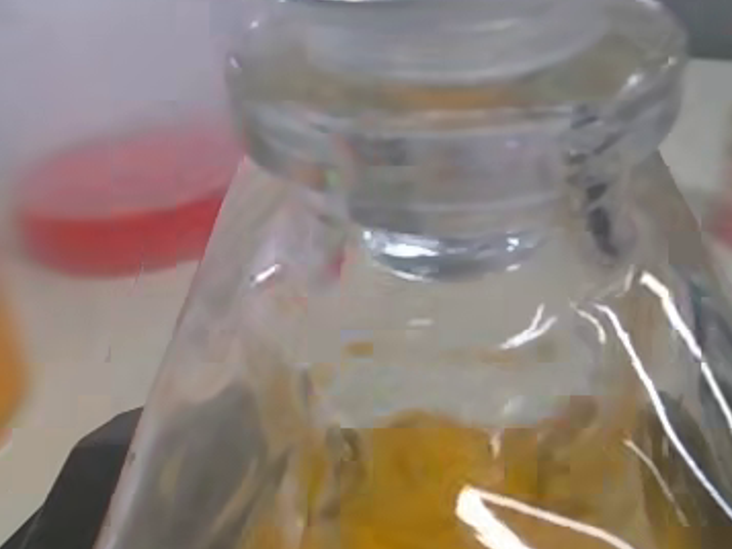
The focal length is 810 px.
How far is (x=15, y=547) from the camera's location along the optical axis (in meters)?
0.066

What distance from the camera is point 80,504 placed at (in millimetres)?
70

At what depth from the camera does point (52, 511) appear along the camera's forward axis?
2.70 inches

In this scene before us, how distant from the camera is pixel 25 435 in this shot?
0.393m

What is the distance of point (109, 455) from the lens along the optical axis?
7.5 cm
